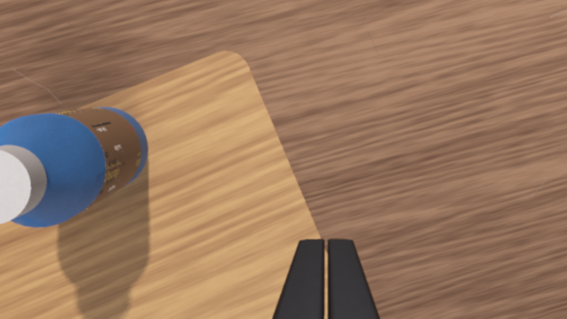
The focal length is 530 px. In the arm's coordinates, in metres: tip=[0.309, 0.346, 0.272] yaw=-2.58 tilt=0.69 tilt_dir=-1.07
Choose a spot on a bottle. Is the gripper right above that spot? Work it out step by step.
Bottle: at (50, 166)
Where the gripper would land if it went straight down: (310, 151)
Gap right in the picture ~ -0.113 m
Gap up in the picture ~ 0.008 m (measured in the arm's xy plane; from this camera angle, the point appears below the landing spot)
Picture right, in the arm's axes = (cos(yaw), sin(yaw)) = (cos(-2.58), sin(-2.58)) = (-0.846, -0.533)
Picture up, in the arm's axes = (-sin(yaw), cos(yaw)) = (0.533, -0.846)
Move = gap right * picture right + gap up * picture up = -0.113 * (-0.846, -0.533) + 0.008 * (0.533, -0.846) = (0.100, 0.053) m
Goal = tip + move = (0.309, 0.346) + (0.100, 0.053) = (0.409, 0.399) m
Length of the move = sqrt(0.100**2 + 0.053**2) = 0.113 m
Lined up (within 0.02 m)? 0.113 >= 0.02, so no
